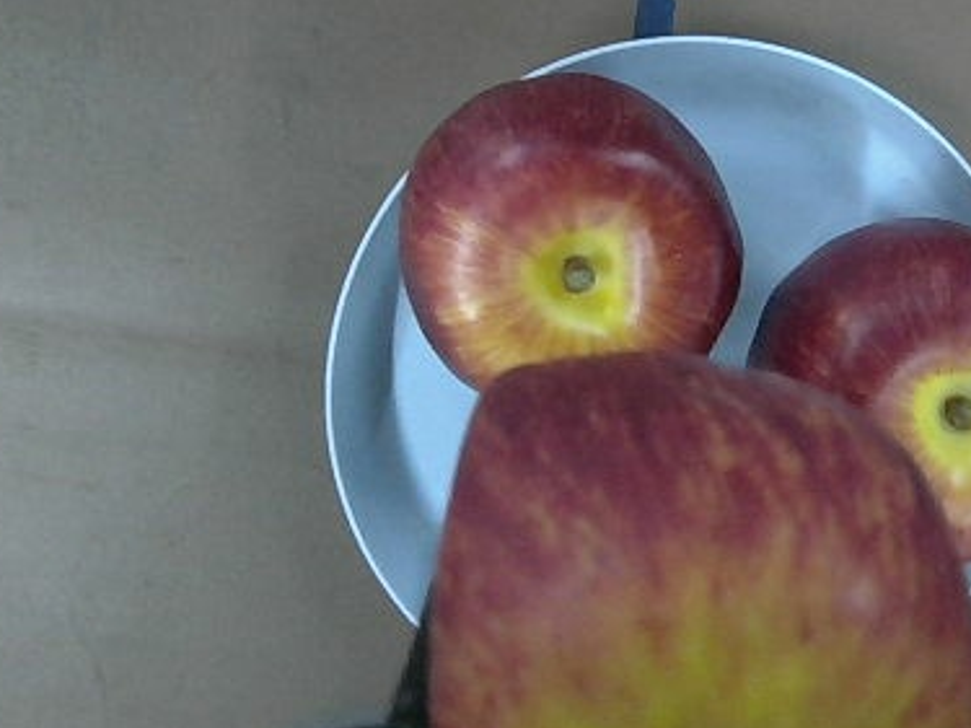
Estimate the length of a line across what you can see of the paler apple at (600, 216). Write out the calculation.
True span ≈ 7.0 cm
Edge pixels: (400, 248), (725, 197)
Span in the image = √((725 − 400)² + (248 − 197)²) = 329 px
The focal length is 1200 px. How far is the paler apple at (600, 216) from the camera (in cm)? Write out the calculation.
Depth = focal length × true span / span in the image = 1200 × 7.0 / 329 = 25.5 cm
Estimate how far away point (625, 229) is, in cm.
24.7
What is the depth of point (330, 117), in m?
0.311
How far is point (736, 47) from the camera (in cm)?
29.2
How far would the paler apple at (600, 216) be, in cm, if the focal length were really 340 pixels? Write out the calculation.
Depth = focal length × true span / span in the image = 340 × 7.0 / 329 = 7.2 cm
